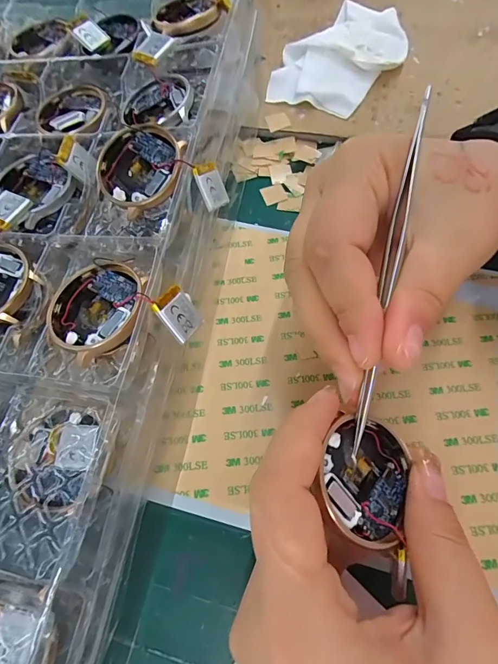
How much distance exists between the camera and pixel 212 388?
211 mm

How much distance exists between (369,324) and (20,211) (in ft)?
0.60

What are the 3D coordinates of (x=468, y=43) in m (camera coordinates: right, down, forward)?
(0.171, -0.225, 0.306)

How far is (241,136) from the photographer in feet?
0.94

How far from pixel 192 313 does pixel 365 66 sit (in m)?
0.24

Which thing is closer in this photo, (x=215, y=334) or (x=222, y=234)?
(x=215, y=334)

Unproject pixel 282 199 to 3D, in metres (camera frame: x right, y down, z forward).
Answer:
(0.022, -0.088, 0.262)

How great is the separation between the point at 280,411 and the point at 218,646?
104 mm

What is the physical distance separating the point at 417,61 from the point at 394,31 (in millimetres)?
29

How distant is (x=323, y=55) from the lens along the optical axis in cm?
28.5

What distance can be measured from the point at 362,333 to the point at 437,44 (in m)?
0.30

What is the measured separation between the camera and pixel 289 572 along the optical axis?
0.351ft

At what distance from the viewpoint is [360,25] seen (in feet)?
0.97

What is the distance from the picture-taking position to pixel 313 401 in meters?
0.14

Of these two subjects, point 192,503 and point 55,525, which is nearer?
point 55,525

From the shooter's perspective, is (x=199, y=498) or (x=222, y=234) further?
(x=222, y=234)

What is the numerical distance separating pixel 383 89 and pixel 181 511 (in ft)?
1.01

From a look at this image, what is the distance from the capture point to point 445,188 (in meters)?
0.14

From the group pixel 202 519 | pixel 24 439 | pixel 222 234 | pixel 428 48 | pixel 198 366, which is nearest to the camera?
pixel 24 439

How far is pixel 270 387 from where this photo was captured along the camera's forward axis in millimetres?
210

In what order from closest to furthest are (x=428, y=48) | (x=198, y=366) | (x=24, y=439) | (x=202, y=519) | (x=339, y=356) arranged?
(x=339, y=356) < (x=24, y=439) < (x=202, y=519) < (x=198, y=366) < (x=428, y=48)

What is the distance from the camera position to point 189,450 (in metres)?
0.20

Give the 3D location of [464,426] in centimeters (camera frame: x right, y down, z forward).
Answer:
(10.8, 4.7, 19.7)
